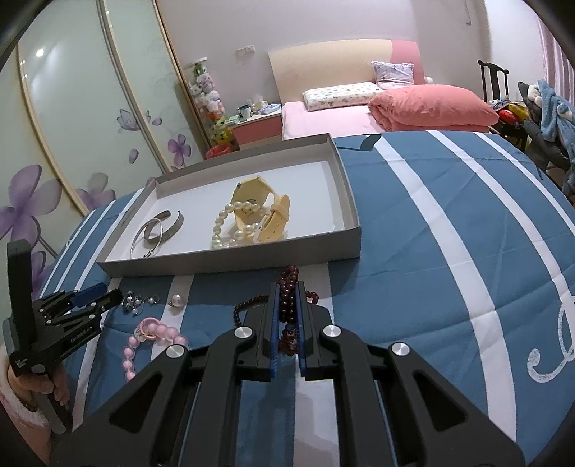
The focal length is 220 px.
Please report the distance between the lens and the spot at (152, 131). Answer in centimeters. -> around 127.2 centimeters
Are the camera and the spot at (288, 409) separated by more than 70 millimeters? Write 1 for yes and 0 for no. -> 1
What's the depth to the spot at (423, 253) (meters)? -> around 0.161 meters
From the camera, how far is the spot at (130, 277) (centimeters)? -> around 22.7 centimeters
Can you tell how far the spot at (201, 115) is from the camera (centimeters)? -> around 181.4 centimeters
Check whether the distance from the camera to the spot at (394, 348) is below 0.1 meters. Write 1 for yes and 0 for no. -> 1
